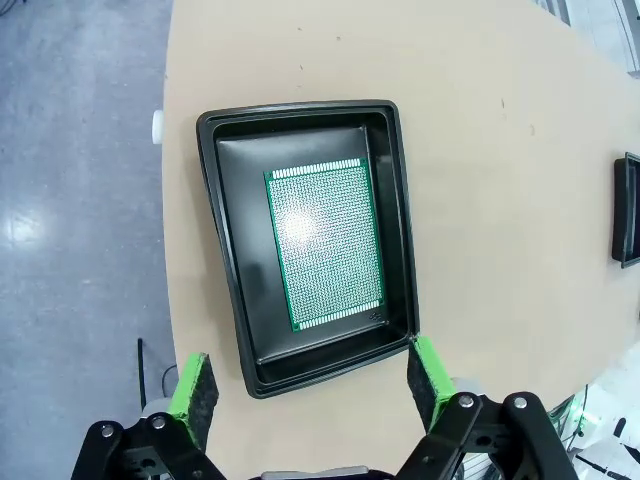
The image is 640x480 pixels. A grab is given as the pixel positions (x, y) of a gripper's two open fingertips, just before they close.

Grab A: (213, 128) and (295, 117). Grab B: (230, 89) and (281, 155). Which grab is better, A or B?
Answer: B

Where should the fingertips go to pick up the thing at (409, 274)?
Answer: [[357, 245], [420, 245]]

